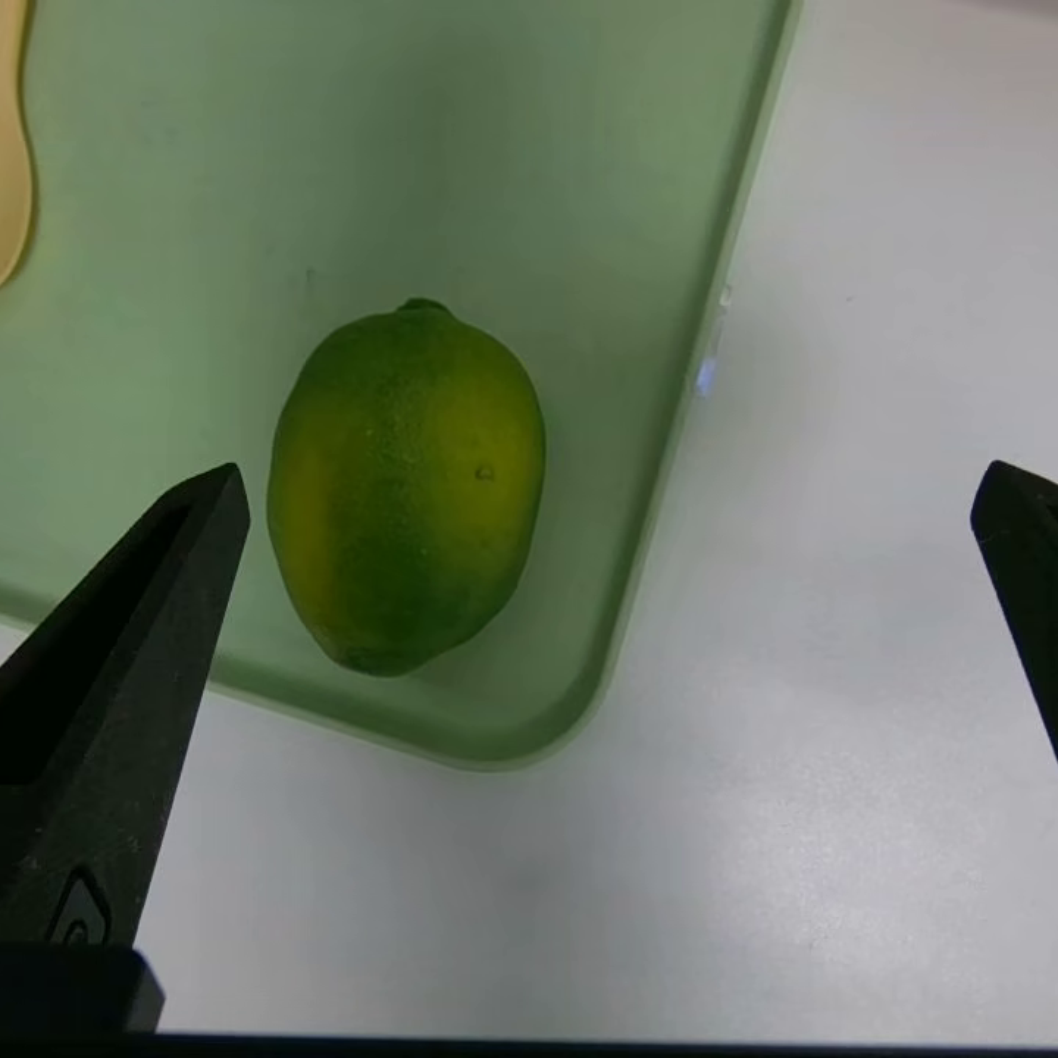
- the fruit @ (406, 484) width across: 2 in.
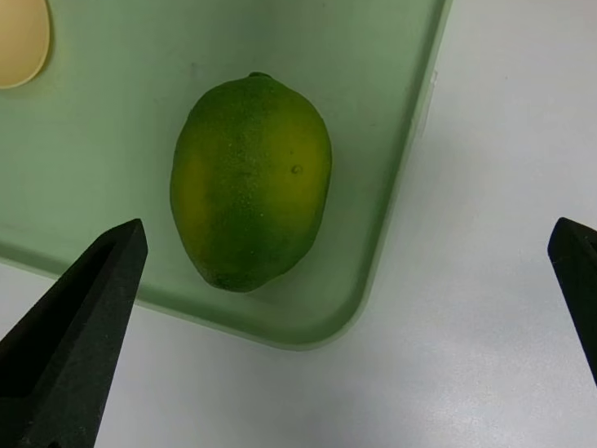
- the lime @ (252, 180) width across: 2 in.
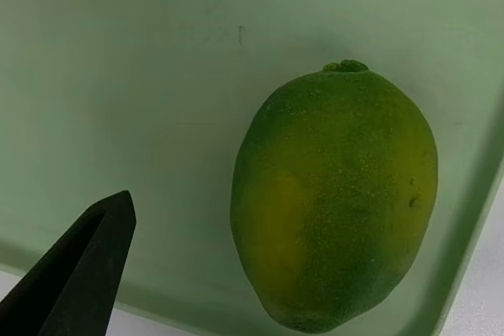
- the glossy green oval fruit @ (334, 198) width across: 3 in.
